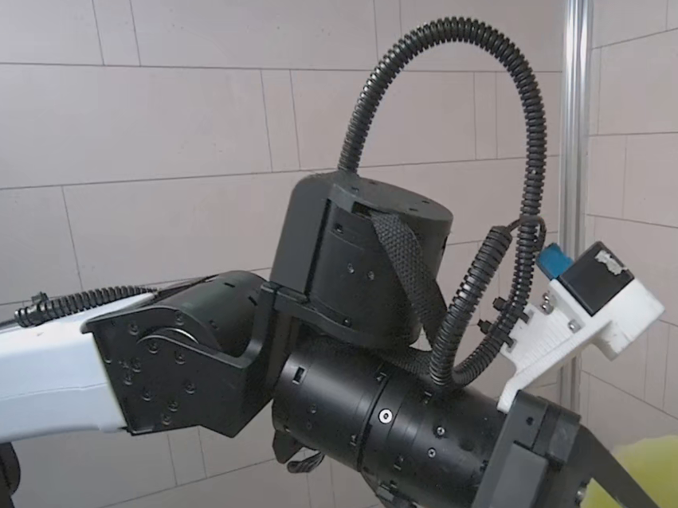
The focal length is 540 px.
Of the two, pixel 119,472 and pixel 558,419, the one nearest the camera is pixel 558,419.
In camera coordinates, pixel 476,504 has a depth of 20.9 centimetres.
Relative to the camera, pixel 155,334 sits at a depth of 26.6 centimetres.
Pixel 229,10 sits 71.3 centimetres from the camera.
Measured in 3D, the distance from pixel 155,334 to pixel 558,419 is 18.5 centimetres.
